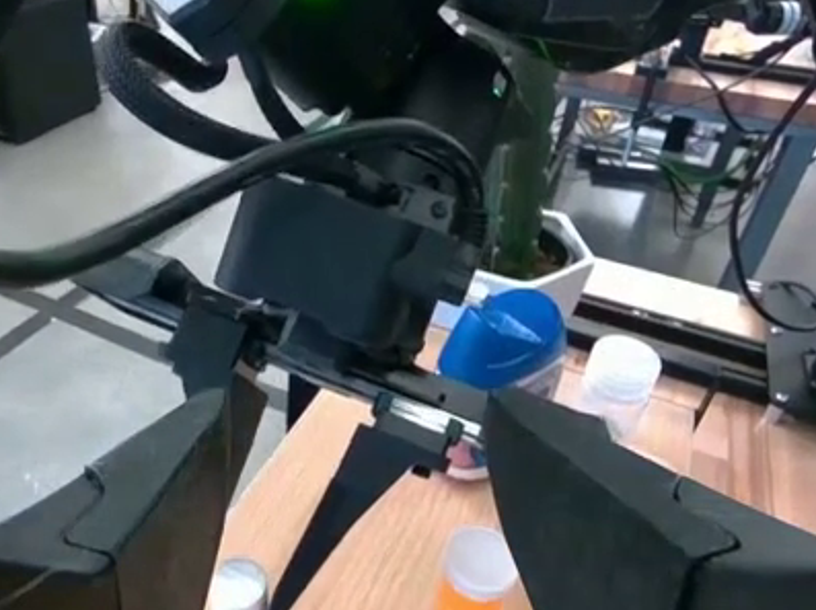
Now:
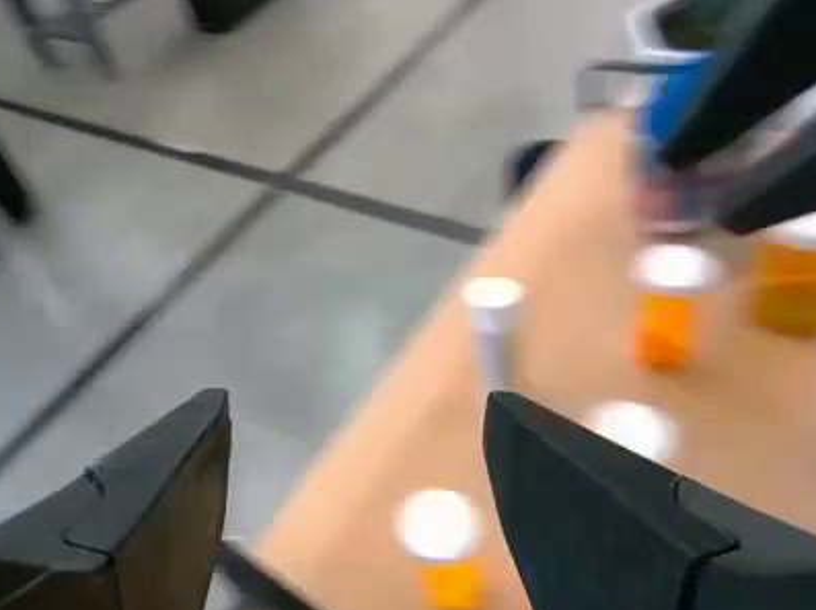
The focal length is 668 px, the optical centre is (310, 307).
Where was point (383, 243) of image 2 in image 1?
[157, 387]
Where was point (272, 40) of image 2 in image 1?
[66, 160]
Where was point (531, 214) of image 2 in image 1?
[313, 437]
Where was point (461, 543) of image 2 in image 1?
out of view
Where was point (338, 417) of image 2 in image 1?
hidden
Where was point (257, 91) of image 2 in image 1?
[42, 209]
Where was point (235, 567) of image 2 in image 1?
out of view
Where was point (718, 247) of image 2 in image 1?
hidden
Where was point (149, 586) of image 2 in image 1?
on the gripper
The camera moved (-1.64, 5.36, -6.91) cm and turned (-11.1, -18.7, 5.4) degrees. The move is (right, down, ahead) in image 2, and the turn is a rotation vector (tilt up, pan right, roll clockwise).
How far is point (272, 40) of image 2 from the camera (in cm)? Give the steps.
In image 1: (66, 160)
Lens distortion: small
Without the rotation = (66, 160) rotated by (11.1, 18.7, -5.4) degrees = (269, 45)
Disparity in y = 45 - 40 = 5 px, too small to triangulate
Estimated depth ≈ 317.0 cm
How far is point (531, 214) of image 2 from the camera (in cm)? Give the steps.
In image 1: (313, 437)
Lens distortion: small
Without the rotation = (313, 437) rotated by (11.1, 18.7, -5.4) degrees = (544, 297)
Disparity in y = 297 - 214 = 83 px
Pixels from centre = 297 - 307 = -10 px
Depth = (focal length * move down - pixels from centre * move ahead) / disparity = (668 * 5.36 - (-10) * (-6.91)) / 83 = (3580.48 - 69.1) / 83 = 3511.38 / 83 = 42.3 cm
